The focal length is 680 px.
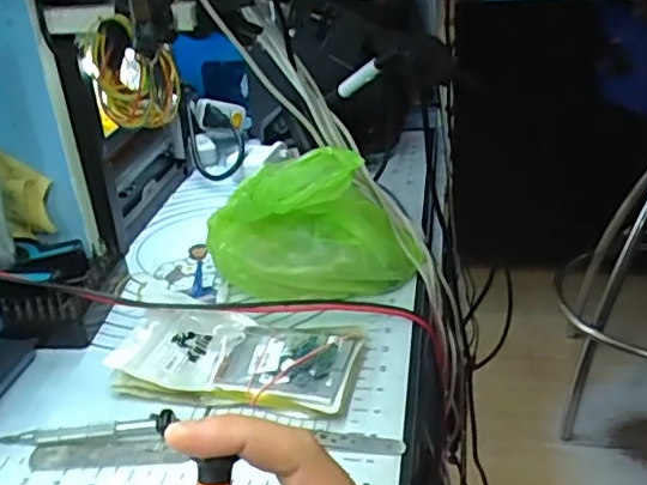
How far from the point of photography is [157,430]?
0.409 metres

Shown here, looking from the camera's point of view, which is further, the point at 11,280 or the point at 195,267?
the point at 195,267

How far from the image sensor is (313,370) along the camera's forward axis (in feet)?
1.409

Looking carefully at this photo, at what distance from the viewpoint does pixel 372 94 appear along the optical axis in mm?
751

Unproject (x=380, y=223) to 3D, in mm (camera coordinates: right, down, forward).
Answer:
(44, -15, 523)

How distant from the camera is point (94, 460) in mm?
405

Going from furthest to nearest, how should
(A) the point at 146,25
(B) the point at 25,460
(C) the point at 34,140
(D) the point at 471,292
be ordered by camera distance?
(D) the point at 471,292, (C) the point at 34,140, (B) the point at 25,460, (A) the point at 146,25

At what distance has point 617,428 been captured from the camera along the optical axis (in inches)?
53.85

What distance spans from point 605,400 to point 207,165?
1034 mm

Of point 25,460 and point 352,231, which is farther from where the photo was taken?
point 352,231

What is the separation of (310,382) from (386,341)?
0.257 feet

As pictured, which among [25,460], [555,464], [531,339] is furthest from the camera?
[531,339]

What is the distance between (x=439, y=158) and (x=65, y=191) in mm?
445

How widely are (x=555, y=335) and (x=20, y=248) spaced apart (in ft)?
4.645

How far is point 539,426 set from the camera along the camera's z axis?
4.576 feet

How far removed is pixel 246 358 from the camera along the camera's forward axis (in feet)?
1.470

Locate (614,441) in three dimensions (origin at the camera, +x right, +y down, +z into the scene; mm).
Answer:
(574, 393, 1349)

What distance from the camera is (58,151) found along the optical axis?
54.1cm

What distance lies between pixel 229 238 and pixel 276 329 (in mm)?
90

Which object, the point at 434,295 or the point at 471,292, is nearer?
the point at 434,295

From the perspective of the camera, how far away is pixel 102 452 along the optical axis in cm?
40.9

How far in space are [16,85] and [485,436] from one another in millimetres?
1114

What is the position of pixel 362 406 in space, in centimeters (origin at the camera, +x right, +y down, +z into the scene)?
(2.4, 10.2, 42.7)
